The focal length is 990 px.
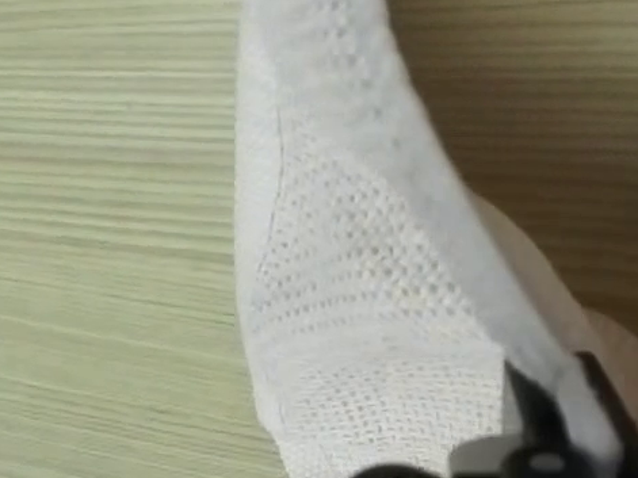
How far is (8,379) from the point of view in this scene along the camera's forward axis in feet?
1.48

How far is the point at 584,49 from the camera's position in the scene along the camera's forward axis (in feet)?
0.78

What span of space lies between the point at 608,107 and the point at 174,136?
139 millimetres

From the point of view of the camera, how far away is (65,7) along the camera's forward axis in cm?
31.0

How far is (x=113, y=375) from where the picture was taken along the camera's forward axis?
410mm

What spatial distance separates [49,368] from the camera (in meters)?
0.43

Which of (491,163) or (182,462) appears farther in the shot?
(182,462)

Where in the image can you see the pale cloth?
(366, 285)

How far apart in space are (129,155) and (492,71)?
134mm

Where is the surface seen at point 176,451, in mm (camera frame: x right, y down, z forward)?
(-61, 91, 422)

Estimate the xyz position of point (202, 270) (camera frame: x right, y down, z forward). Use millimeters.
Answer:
(-40, 11, 348)

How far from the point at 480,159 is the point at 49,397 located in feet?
0.84

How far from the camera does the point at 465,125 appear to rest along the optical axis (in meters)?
0.27

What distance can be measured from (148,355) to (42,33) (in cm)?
13.2

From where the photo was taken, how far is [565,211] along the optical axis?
0.27m

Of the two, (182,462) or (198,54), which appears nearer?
(198,54)

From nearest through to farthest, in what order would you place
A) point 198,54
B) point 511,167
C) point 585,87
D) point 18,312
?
point 585,87, point 511,167, point 198,54, point 18,312

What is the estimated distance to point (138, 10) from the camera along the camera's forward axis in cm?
29.7
